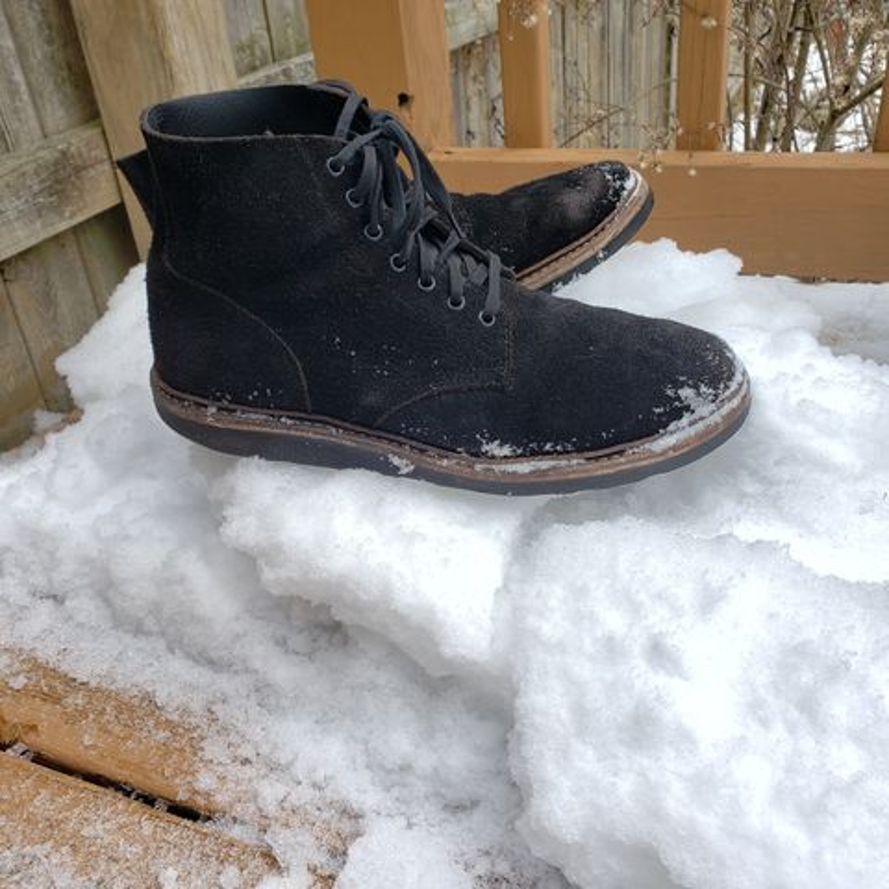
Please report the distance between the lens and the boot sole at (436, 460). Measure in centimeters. 73.2cm.
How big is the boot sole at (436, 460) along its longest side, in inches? 11.2in or so.
